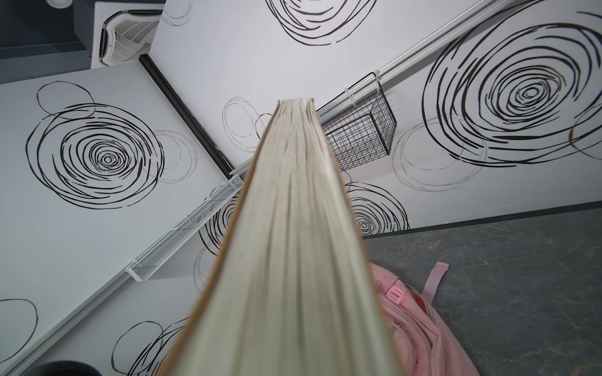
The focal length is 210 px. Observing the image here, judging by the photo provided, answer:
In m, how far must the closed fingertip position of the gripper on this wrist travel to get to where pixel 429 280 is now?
0.514

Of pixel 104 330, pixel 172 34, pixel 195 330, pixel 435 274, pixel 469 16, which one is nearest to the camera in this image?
pixel 195 330

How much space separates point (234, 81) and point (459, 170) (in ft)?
2.304

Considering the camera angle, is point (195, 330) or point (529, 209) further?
point (529, 209)

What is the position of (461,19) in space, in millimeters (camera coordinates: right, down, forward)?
(301, -283, 378)

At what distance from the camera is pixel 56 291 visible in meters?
0.518

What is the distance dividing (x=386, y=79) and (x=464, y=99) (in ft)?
0.561

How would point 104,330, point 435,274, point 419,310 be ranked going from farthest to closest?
point 104,330 → point 435,274 → point 419,310

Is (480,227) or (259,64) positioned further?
(259,64)

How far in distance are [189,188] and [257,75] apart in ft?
1.539

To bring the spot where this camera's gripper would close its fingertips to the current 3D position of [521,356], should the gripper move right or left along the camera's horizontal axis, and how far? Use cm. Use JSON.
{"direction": "right", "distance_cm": 34.0}

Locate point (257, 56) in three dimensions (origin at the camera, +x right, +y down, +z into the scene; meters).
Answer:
(-0.108, -0.357, 0.617)

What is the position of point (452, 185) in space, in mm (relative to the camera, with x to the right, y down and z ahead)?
(417, -3, 552)

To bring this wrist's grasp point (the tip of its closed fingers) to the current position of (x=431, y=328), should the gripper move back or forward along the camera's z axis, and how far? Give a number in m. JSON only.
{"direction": "back", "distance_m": 0.023}

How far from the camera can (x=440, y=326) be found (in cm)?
32.4

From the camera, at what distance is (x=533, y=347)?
31.3cm

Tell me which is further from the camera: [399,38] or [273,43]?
[273,43]

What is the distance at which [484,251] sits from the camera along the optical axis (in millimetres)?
461

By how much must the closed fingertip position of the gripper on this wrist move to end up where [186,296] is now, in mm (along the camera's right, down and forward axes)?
(-365, 299, 620)

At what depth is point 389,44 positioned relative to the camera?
0.455 m

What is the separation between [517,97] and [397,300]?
0.444 meters

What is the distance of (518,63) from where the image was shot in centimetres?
39.1

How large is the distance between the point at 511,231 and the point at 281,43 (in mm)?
688

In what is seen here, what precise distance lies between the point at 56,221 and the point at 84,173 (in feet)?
0.451

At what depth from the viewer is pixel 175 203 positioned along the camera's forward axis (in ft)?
2.513

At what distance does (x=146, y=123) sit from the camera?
2.511 ft

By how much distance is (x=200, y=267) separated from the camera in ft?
2.521
